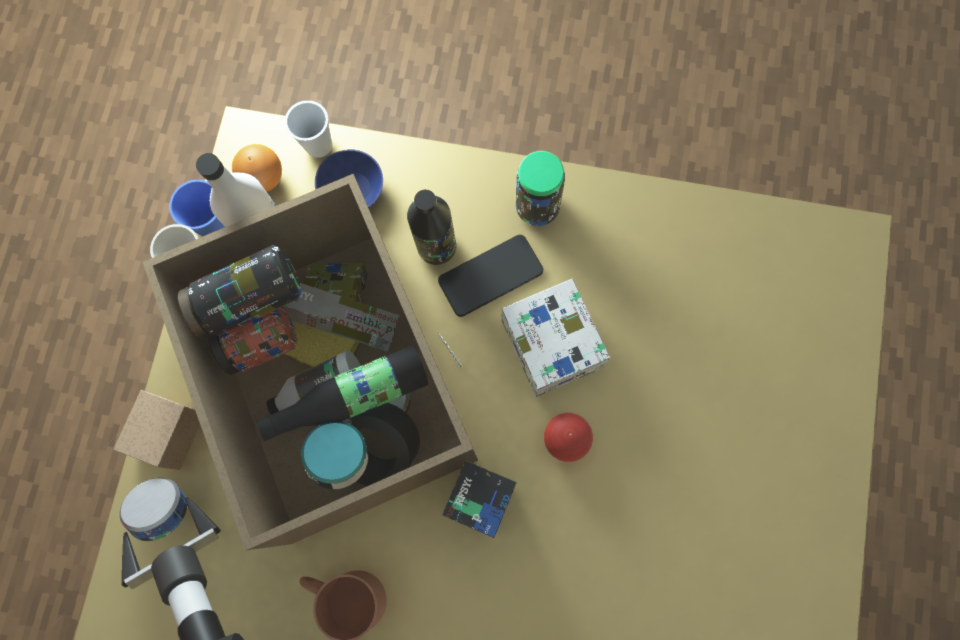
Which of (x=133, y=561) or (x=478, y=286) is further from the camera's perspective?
(x=478, y=286)

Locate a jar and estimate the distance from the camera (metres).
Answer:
(254, 342), 1.107 metres

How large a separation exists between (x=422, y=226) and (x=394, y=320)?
0.149 m

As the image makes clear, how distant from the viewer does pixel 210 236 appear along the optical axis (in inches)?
42.65

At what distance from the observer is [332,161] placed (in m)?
1.314

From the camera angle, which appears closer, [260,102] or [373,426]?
[373,426]

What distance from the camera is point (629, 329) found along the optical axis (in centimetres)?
126.2

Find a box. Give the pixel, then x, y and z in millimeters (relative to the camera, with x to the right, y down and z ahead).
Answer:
(158, 431), at (-457, 158, 1163)

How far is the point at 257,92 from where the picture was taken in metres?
2.087

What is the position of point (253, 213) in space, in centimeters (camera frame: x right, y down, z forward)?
(-31.0, -14.6, 112.0)

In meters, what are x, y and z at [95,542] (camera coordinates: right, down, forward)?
(-0.863, 0.500, 1.838)

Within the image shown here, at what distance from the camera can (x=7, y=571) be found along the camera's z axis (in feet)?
5.999

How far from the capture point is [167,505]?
3.686 feet

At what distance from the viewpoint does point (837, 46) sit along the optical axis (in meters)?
2.070

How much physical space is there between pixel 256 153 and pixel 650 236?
63.1 centimetres

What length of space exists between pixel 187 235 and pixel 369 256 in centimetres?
27.5

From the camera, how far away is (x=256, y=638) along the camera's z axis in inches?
46.17

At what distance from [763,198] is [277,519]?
34.99 inches

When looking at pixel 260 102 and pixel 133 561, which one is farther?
pixel 260 102
